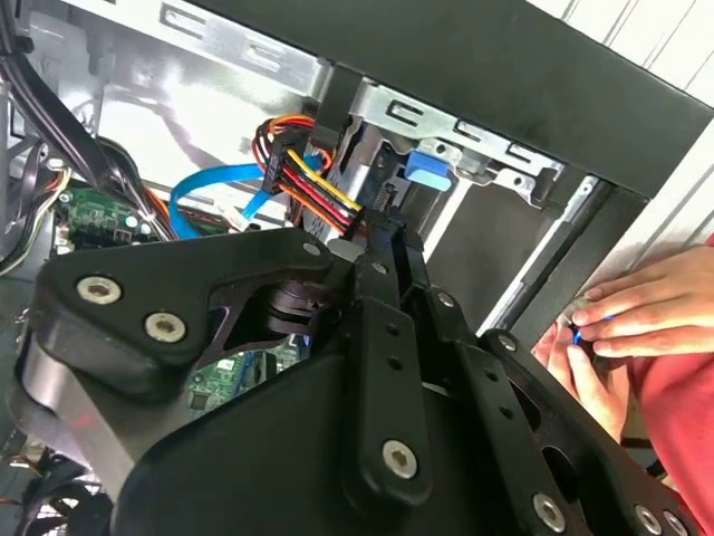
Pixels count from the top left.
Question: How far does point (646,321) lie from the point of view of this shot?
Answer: 37.4 centimeters

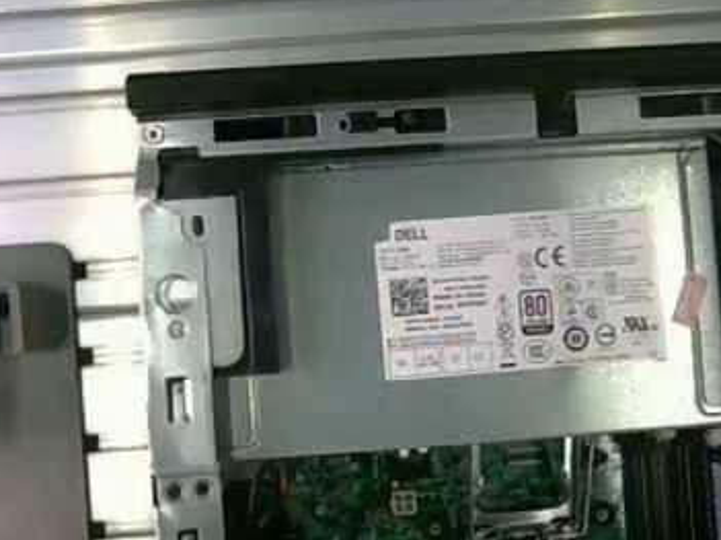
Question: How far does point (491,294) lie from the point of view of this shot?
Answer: 22.3 centimeters

